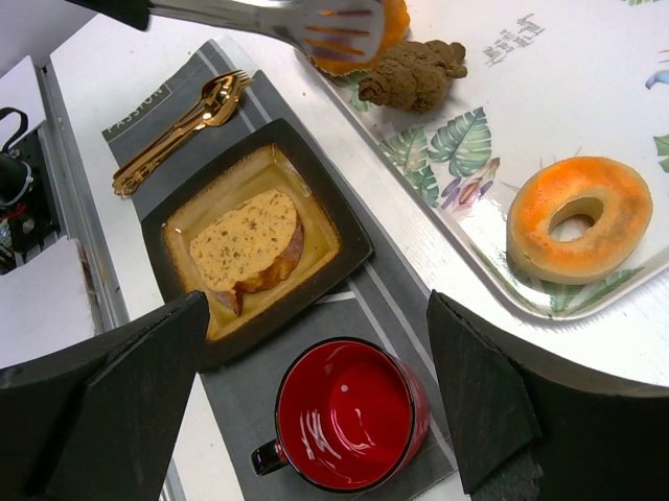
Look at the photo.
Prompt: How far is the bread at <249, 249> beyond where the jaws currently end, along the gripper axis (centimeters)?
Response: 15.8 cm.

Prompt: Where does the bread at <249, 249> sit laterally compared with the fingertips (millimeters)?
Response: 72 mm to the left.

